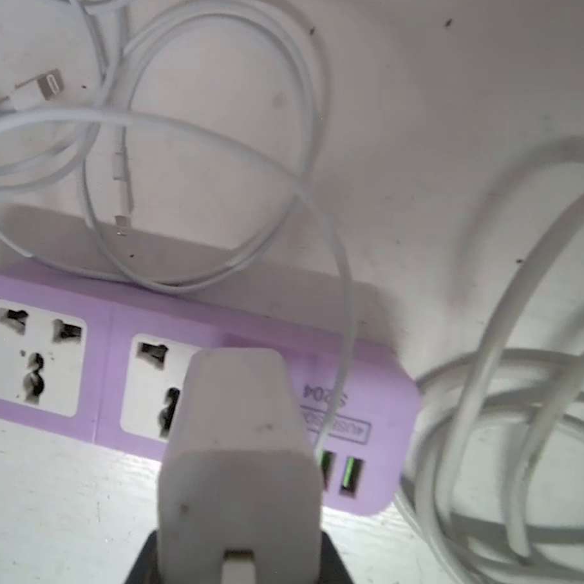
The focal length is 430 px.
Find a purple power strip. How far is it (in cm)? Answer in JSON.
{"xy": [118, 312], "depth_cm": 14.5}
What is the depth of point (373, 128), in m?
0.152
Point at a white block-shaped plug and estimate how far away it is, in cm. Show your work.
Position in the image: (238, 476)
Edges: (159, 521), (320, 521)
Apparent span = 320 − 159 = 161 px
Physical span ≈ 2.7 cm
Depth = focal length × physical span / apparent span = 430 × 2.7 / 161 = 7.2 cm
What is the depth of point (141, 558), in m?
0.082
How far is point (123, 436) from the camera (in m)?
0.152
